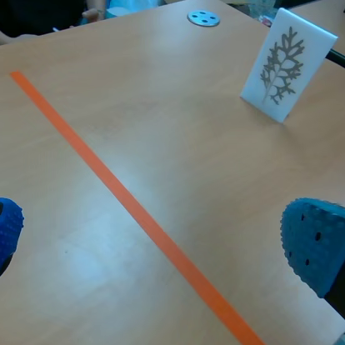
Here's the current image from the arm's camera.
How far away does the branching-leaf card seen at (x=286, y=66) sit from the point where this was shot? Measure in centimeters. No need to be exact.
50 centimeters

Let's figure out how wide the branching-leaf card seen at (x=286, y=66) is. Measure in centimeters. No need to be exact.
9 centimeters

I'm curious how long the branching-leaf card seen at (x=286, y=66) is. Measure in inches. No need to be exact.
6 inches

